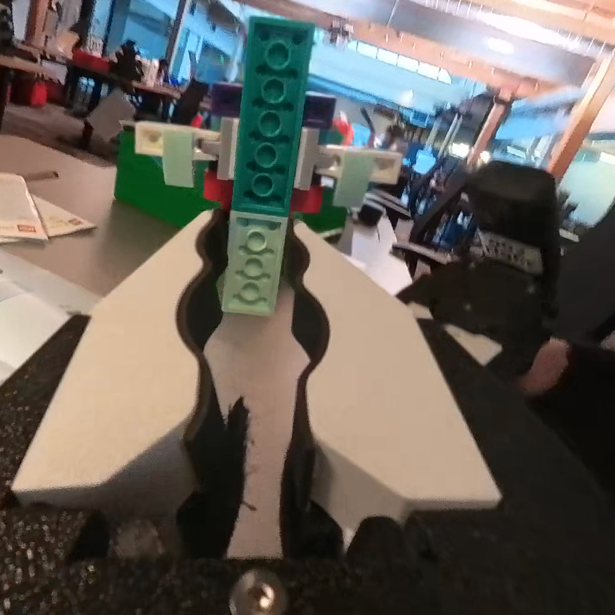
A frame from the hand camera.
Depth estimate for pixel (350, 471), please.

approx. 7.0 centimeters

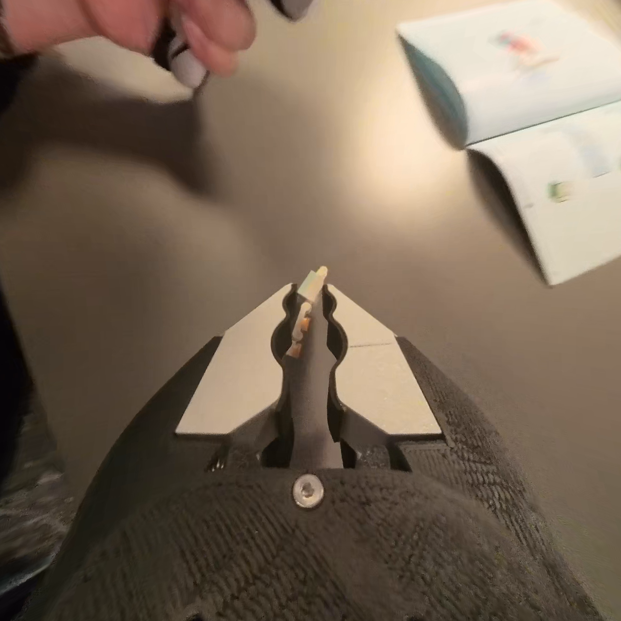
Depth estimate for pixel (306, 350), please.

approx. 15.8 centimeters

